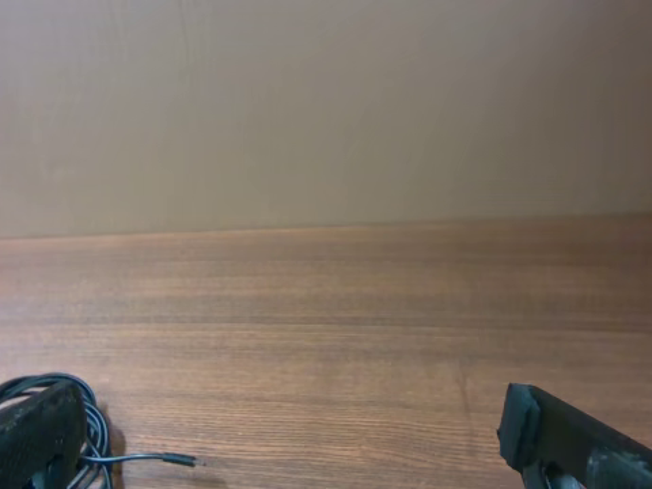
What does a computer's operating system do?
It manages the computer's hardware and lets other programs run on it.
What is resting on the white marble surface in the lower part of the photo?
The surface is brown wood grain, not white marble; a dark cable lies on it.
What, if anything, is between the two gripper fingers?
Nothing is clearly held; the gap between them is mostly empty, with a cable end near the left finger.
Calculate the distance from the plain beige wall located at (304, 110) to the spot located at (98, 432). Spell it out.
forty-three centimetres
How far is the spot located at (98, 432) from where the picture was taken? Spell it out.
thirty-one centimetres
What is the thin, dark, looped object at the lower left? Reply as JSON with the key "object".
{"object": "cable"}
